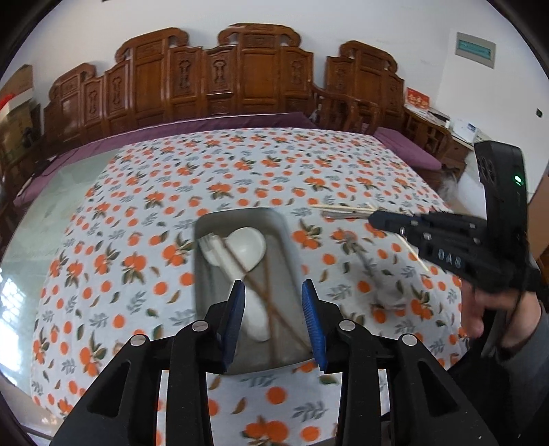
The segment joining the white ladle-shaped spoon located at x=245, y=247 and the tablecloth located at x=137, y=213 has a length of 24.3 cm.
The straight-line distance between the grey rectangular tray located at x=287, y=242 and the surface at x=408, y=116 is 165.3 cm.
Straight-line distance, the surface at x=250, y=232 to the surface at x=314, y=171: 27.3 cm.
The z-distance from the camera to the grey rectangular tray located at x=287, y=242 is 32.5 cm.
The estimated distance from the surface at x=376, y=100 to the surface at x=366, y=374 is 173.0 cm.
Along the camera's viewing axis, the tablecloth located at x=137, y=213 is 35.0 cm out.
